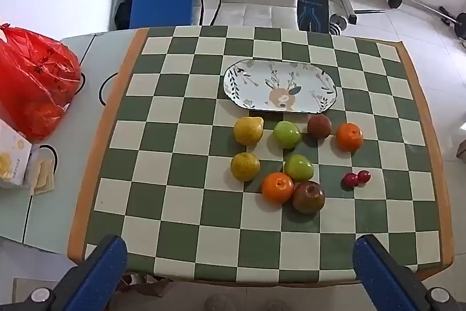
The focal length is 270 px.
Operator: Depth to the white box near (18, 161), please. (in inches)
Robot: 20.1in
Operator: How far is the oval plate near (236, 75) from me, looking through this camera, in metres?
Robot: 0.652m
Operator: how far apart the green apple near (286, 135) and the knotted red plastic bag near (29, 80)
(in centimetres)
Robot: 59.4cm
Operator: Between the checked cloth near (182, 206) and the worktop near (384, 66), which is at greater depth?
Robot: the worktop
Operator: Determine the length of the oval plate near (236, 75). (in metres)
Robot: 0.279m
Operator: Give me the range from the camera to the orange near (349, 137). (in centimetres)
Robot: 55.1cm
